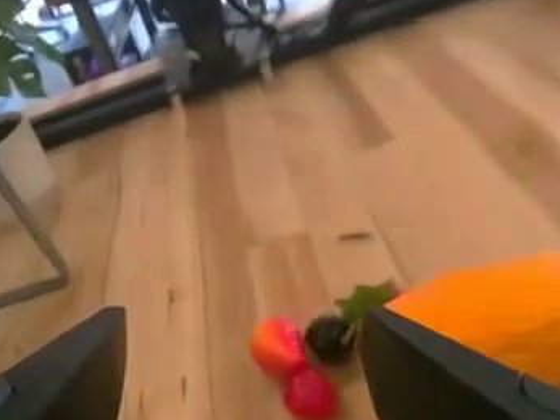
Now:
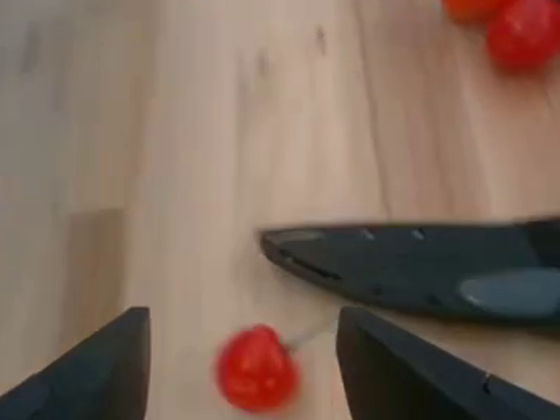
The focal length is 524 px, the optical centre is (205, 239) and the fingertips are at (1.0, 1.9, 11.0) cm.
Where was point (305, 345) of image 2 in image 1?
out of view
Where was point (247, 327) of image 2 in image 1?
out of view
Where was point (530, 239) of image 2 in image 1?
out of view
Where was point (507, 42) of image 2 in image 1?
[297, 404]
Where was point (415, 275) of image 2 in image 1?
out of view
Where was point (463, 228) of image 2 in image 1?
out of view
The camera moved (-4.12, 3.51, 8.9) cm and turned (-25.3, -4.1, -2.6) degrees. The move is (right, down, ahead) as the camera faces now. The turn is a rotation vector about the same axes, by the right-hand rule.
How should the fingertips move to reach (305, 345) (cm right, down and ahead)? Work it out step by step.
In image 1: out of view, so can't triangulate
Depth ≈ 17.0 cm
Right of the camera = (x - centre x) · depth / focal length = (305 - 205) · 17.0 / 524 = 3.2 cm
Down from the camera = (y - centre y) · depth / focal length = (345 - 239) · 17.0 / 524 = 3.4 cm
Offset = (right, down, depth) - fingertips = (3.2, 3.4, 17.0) - (1.0, 1.9, 11.0) = (2.2, 1.5, 6.0) cm
Would the fingertips close on that exact spot? no
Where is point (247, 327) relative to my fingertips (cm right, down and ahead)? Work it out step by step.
In image 1: out of view, so can't triangulate
Depth ≈ 17.9 cm
Right of the camera = (x - centre x) · depth / focal length = (247 - 205) · 17.9 / 524 = 1.4 cm
Down from the camera = (y - centre y) · depth / focal length = (327 - 239) · 17.9 / 524 = 3.0 cm
Offset = (right, down, depth) - fingertips = (1.4, 3.0, 17.9) - (1.0, 1.9, 11.0) = (0.4, 1.1, 6.9) cm
Would the fingertips close on that exact spot? no
